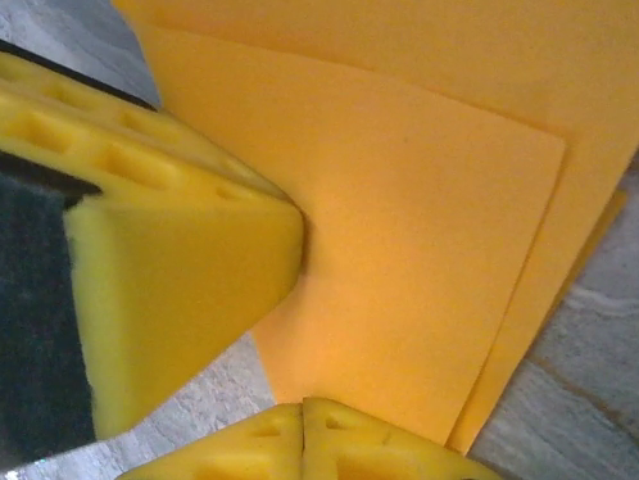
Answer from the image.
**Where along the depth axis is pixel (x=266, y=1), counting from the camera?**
8.0 cm

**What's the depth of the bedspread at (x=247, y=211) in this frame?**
The camera can't see the bedspread from here.

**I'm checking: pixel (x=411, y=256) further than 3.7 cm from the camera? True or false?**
true

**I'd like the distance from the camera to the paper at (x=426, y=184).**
6.8 cm

